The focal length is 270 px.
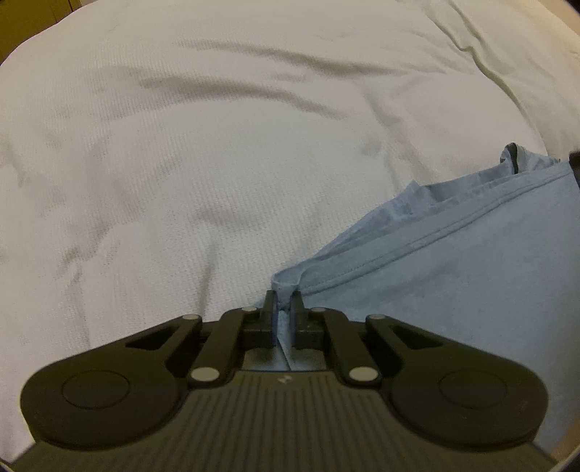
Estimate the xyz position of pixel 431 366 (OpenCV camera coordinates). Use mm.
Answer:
(39, 34, 60)

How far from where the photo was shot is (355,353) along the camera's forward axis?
72 mm

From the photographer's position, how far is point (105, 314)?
0.393 feet

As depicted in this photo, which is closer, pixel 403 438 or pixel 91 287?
pixel 403 438

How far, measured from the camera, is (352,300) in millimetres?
143

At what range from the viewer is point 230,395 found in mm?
56

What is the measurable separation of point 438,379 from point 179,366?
0.240 ft

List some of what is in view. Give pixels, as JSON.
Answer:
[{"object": "blue shirt", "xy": [453, 276]}, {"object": "blue T-shirt", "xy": [471, 283]}, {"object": "white bed", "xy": [217, 145]}]

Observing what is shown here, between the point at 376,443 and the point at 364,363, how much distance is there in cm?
2.8

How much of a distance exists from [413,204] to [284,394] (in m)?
0.16

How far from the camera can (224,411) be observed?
5.0 cm

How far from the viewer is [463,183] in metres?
0.19

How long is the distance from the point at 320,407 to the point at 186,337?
50mm

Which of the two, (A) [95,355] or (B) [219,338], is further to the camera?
(B) [219,338]

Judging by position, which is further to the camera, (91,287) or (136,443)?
(91,287)

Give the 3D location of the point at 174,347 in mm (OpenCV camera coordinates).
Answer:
(-34, 32, 72)

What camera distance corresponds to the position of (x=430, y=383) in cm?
5.4

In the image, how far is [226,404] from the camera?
0.05 m
